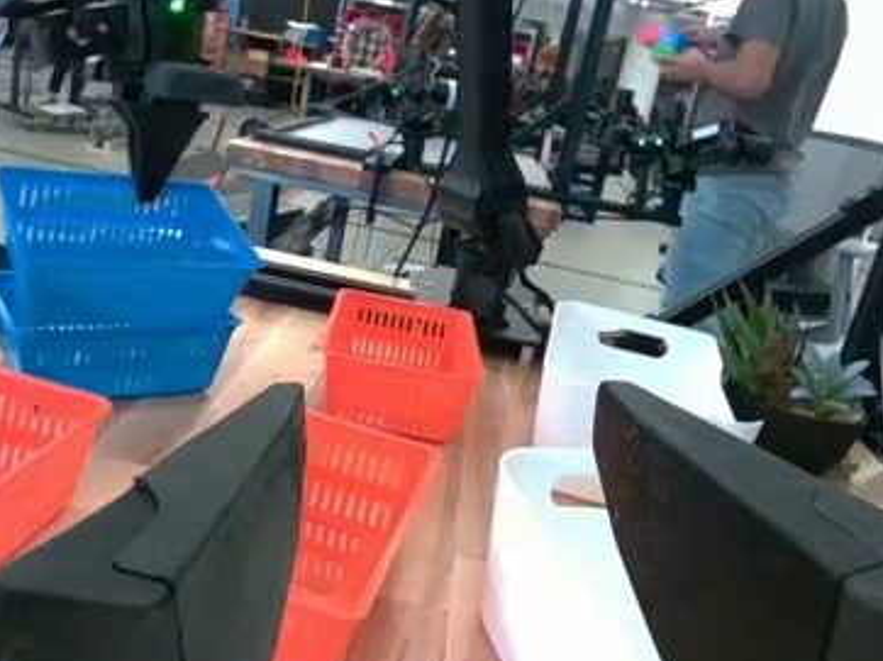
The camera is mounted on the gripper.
Along the approach direction, how far must the gripper still advance to reach the white basket at (562, 608)? [centimetres]

14.3

How far is the blue basket at (150, 264) from the end of the gripper fingers? [centimetres]

42.4

hmm, the white basket at (562, 608)... left of my hand or right?

right

What is the vertical displacement of the white basket at (562, 608) from the gripper axis in the gripper frame? [centimetres]

down by 16.3

